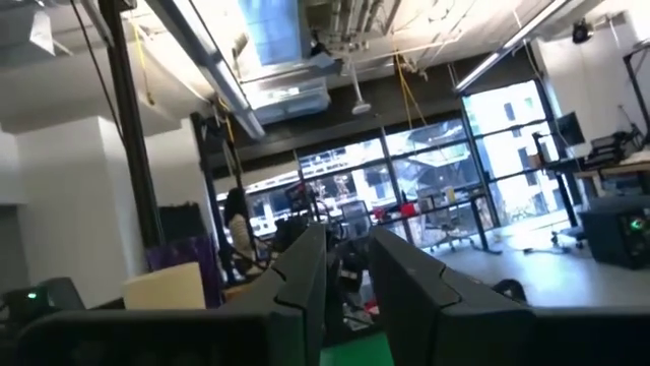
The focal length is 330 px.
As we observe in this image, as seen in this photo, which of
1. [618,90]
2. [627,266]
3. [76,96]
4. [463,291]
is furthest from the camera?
[618,90]

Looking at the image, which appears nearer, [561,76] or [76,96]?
[76,96]

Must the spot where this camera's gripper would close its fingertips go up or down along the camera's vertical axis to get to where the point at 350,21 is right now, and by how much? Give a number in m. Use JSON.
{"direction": "up", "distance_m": 1.727}

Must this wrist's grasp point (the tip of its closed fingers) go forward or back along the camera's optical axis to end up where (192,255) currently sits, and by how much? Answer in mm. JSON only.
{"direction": "forward", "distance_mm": 324}

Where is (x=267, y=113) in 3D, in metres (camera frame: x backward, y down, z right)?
(-4.794, -1.021, -0.799)

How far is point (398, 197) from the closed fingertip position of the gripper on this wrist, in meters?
4.925

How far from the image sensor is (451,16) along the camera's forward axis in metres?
3.851

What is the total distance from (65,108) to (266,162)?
8.233ft

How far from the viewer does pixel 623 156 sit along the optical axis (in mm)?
3284

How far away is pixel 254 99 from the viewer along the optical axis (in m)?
4.463

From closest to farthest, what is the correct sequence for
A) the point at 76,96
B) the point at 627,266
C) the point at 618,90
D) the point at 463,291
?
the point at 463,291
the point at 627,266
the point at 76,96
the point at 618,90

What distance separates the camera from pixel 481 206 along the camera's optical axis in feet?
15.501

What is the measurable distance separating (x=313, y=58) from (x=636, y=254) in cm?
352.3

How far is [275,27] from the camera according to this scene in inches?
124.74

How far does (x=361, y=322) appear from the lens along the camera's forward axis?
76.2 cm

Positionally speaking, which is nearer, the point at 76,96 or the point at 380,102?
the point at 76,96

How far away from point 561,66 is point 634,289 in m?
3.424

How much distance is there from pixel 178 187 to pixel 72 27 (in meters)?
2.236

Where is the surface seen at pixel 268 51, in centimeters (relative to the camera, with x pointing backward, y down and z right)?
(-350.2, -140.7, -57.5)

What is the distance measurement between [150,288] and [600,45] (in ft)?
18.678

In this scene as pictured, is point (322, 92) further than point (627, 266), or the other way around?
point (322, 92)

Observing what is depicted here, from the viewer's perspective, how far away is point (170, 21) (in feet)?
7.819

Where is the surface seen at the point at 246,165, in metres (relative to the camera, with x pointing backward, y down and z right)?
(-5.074, -0.285, -1.173)

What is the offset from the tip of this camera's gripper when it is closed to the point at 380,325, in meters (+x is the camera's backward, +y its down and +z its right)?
(-0.646, 0.307, 0.122)

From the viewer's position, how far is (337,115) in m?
5.162

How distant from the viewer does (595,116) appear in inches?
165.86

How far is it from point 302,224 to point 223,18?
3121 millimetres
